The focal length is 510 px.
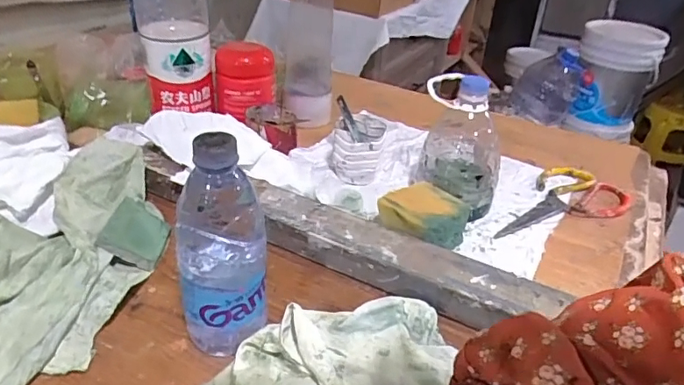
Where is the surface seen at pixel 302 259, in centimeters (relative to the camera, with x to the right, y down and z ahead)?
(-4.2, 7.2, 55.2)

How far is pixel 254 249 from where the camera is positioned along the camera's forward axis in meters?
0.391

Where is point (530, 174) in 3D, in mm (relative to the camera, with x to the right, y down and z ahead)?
(272, -25, 739)

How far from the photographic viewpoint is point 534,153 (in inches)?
31.80

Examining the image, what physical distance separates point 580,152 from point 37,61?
0.874 metres

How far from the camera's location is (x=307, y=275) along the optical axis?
0.532 meters

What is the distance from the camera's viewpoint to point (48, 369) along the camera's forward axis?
409 millimetres

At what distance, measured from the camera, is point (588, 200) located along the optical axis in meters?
0.684

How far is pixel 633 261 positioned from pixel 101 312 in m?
0.568

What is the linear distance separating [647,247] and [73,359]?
629 millimetres

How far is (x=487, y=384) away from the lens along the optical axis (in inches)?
10.07

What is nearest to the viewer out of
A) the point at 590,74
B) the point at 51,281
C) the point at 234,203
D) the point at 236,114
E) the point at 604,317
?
the point at 604,317

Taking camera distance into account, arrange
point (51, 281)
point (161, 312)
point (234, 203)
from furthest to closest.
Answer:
point (161, 312) → point (51, 281) → point (234, 203)

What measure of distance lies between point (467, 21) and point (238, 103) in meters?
1.774

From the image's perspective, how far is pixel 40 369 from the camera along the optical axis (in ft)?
1.329

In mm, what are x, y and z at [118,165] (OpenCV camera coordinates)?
(-267, -33, 611)

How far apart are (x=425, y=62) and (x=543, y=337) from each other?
1607mm

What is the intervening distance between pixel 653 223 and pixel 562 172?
13.5 cm

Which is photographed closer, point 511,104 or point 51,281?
point 51,281

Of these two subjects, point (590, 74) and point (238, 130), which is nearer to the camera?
point (238, 130)

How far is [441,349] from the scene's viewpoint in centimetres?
44.9

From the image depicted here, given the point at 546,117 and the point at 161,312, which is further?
the point at 546,117

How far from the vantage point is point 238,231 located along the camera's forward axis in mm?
380
